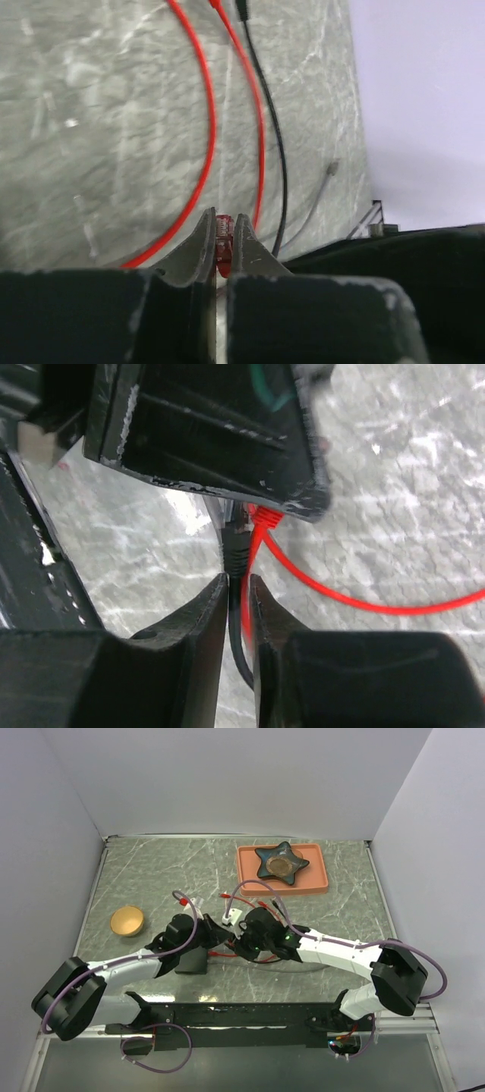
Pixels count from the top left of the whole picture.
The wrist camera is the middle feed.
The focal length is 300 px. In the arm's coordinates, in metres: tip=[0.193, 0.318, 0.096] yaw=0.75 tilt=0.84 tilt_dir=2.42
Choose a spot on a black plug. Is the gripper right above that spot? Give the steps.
Black plug: at (236, 546)
Spot straight below the gripper: (237, 581)
Offset right in the picture ~ 0.003 m
Offset up in the picture ~ 0.019 m
Picture right, in the arm's axes = (cos(yaw), sin(yaw)) = (cos(0.75), sin(0.75)) = (0.732, 0.682)
Picture up, in the arm's axes = (-sin(yaw), cos(yaw)) = (-0.682, 0.732)
Move = offset right * picture right + offset up * picture up = 0.003 * (0.732, 0.682) + 0.019 * (-0.682, 0.732) = (-0.011, 0.016) m
Target = tip + move = (0.193, 0.318) + (-0.011, 0.016) = (0.182, 0.334) m
Length of the move = sqrt((-0.011)**2 + 0.016**2) = 0.019 m
Lined up (within 0.02 m)? 0.019 < 0.02, so yes
